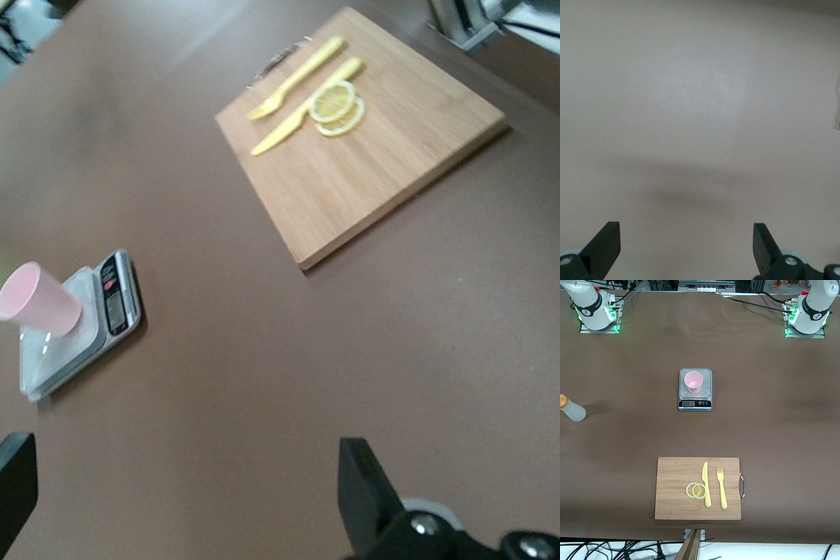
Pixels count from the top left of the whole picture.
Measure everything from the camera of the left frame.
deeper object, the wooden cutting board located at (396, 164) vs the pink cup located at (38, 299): pink cup
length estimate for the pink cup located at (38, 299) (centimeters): 10.2
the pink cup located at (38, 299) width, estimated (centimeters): 6.6
